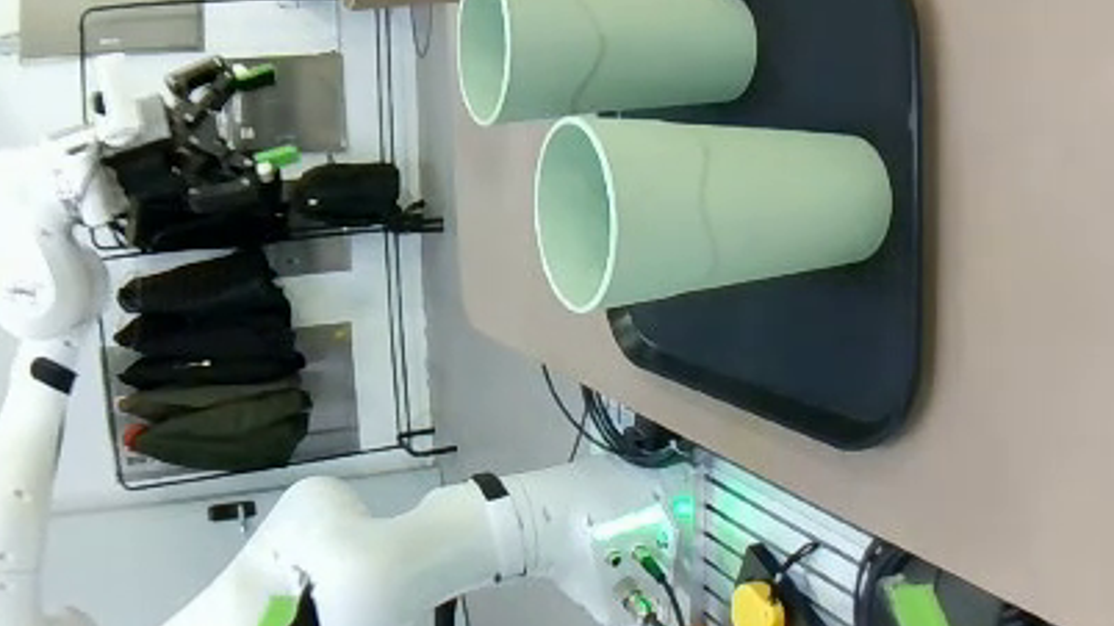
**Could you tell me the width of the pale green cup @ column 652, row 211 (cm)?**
7.0 centimetres

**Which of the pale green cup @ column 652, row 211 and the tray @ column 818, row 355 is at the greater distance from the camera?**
the tray

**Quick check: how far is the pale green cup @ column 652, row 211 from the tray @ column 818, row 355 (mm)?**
183 millimetres

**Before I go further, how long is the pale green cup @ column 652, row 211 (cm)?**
17.3 centimetres

